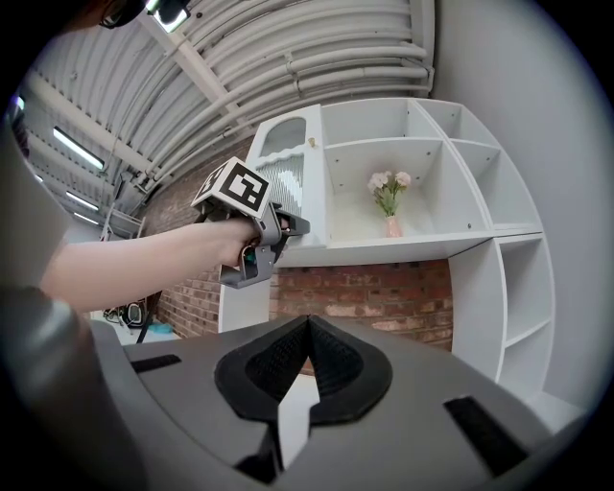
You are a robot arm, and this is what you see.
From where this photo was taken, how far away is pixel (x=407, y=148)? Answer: 36.1 cm
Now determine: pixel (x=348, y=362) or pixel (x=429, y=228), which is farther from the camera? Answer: Pixel (x=429, y=228)
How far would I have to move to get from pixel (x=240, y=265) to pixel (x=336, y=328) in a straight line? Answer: 15.0 cm
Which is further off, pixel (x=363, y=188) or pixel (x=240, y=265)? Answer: Pixel (x=363, y=188)
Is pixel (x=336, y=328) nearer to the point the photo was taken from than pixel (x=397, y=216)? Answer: Yes
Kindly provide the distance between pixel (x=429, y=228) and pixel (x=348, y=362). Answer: 61.2 cm
